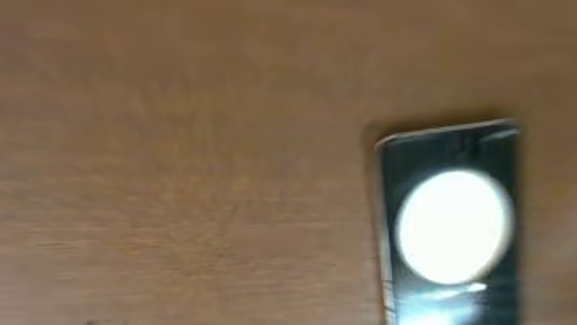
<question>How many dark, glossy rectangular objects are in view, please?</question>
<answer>Just one</answer>
<question>Estimate the camera's range to the spot seen at (454, 282). Report lengths in inches. Digits only.</question>
<answer>9.6</answer>
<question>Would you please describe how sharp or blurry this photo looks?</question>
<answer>The photo looks blurry, with soft edges and little fine detail.</answer>
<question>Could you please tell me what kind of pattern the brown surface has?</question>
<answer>A wood-grain pattern</answer>
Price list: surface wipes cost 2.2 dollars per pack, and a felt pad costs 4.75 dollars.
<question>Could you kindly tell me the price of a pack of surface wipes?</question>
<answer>2.2 dollars</answer>
